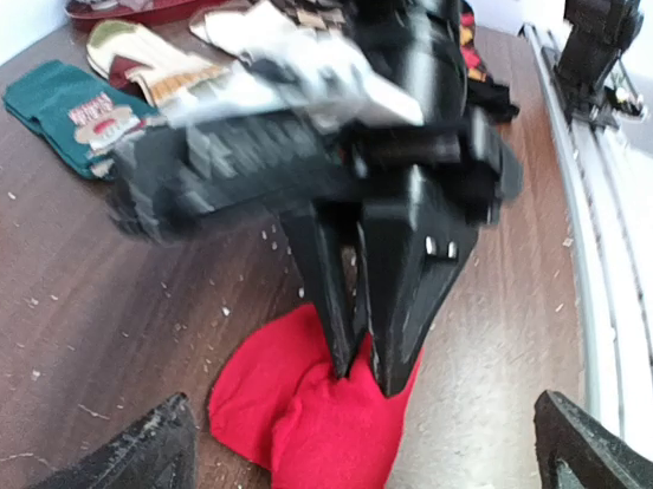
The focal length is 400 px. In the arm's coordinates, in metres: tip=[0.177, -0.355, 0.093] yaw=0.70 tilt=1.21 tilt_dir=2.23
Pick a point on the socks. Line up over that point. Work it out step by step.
Socks: at (293, 406)
Where the gripper would land: (354, 450)
Offset right in the picture ≈ -0.024 m
Offset up in the picture ≈ 0.019 m
Picture right, in the arm's axes = (cos(yaw), sin(yaw)) = (cos(0.70), sin(0.70)) = (0.765, 0.644)
Picture up, in the arm's axes = (-sin(yaw), cos(yaw)) = (-0.644, 0.765)
Move = offset right × picture right + offset up × picture up = -0.024 × (0.765, 0.644) + 0.019 × (-0.644, 0.765) = (-0.031, -0.001) m
New position = tip + move = (0.177, -0.355) + (-0.031, -0.001) = (0.146, -0.356) m
Length of the move = √((-0.031)² + (-0.001)²) = 0.031 m
Lined up to begin with (within 0.02 m)? 0.031 ≥ 0.02, so no
